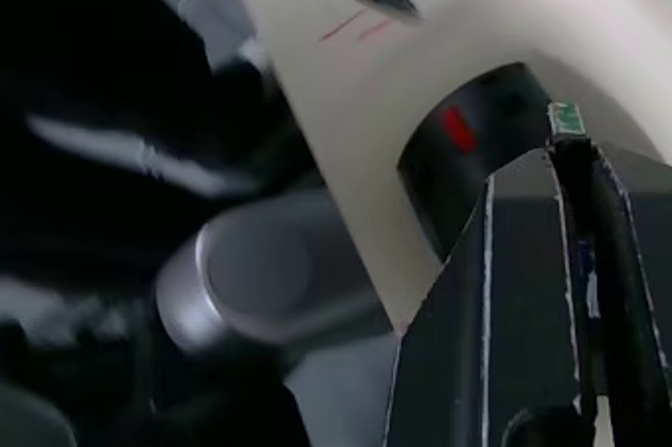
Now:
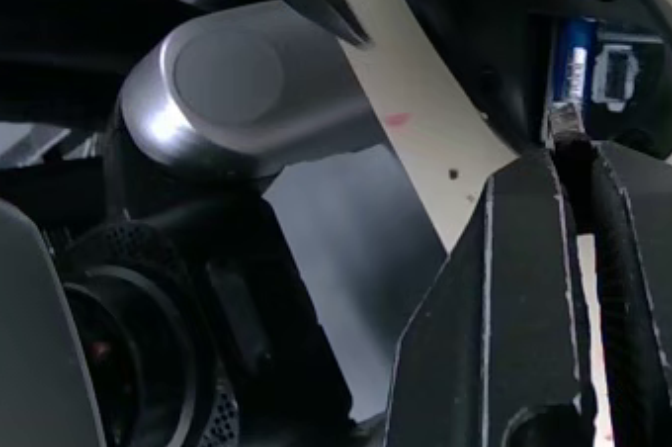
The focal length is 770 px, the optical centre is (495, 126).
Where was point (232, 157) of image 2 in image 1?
[256, 347]
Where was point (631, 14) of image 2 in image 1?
hidden
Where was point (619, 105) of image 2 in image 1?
hidden
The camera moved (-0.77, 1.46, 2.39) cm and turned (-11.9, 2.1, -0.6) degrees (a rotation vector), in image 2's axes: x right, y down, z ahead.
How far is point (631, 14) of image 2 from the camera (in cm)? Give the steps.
Same point in image 1: hidden, so can't triangulate
Estimated depth ≈ 19.6 cm
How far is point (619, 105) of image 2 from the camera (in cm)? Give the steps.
Same point in image 1: hidden, so can't triangulate
Estimated depth ≈ 20.1 cm
